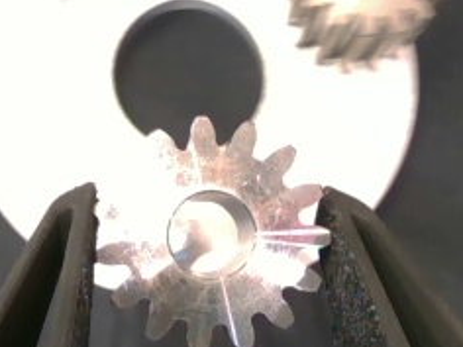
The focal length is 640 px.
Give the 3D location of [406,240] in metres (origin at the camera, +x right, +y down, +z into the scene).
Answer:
(0.053, 0.021, 0.201)

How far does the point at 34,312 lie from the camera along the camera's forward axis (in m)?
0.090

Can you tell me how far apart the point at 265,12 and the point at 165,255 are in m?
0.117

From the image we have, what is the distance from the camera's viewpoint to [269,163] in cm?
11.4

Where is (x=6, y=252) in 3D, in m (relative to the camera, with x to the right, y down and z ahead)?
(-0.069, 0.024, 0.187)

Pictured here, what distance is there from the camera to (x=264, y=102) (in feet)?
0.651

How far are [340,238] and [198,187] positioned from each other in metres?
0.025

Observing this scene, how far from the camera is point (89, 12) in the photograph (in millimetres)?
199

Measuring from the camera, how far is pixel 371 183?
19.6cm

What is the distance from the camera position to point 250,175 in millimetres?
113

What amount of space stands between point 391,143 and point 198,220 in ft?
0.343

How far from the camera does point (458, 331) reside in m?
0.088

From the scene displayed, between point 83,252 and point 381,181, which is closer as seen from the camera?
point 83,252

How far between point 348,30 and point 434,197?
0.197 ft

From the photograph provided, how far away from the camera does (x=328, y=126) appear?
0.651 feet

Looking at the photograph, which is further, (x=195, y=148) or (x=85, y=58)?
(x=85, y=58)

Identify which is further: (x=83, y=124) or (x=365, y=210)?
(x=83, y=124)
